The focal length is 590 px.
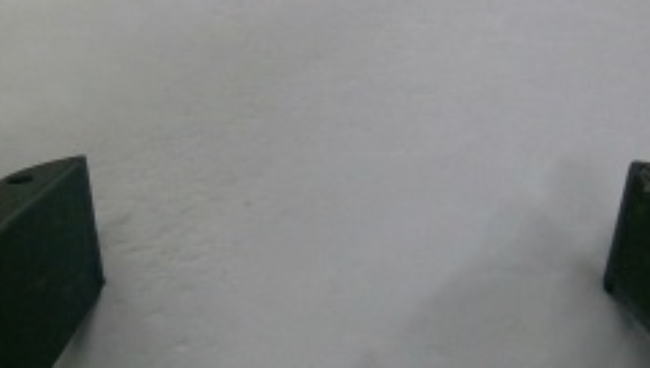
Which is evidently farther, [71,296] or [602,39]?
[602,39]

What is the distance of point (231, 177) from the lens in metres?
0.110

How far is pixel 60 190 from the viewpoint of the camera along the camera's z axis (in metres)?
0.082

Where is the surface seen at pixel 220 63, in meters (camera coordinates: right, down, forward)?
(-0.022, -0.025, 0.121)

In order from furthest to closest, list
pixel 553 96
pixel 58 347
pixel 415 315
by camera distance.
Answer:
1. pixel 553 96
2. pixel 415 315
3. pixel 58 347

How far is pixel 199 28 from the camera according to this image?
12.6cm

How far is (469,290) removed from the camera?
0.102 m

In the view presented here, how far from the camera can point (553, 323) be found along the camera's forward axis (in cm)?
10.0

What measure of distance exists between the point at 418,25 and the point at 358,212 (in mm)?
47

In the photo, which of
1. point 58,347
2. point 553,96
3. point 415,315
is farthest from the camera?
point 553,96

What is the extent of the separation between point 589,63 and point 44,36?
0.377ft

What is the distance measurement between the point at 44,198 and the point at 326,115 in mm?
57

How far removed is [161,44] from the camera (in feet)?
0.404

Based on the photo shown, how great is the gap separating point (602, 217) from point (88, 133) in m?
0.099

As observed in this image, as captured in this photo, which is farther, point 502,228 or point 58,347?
point 502,228

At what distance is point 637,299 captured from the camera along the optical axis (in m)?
0.087

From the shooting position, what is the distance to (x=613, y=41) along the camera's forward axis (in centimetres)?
13.0

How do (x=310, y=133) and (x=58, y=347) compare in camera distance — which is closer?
(x=58, y=347)

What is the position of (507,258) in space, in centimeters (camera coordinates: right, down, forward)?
(3.3, 1.3, 10.5)

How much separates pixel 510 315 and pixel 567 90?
0.051m

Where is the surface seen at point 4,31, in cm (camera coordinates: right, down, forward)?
(-6.7, -3.2, 12.3)

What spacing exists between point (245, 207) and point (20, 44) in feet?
0.198

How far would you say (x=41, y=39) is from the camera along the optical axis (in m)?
0.122
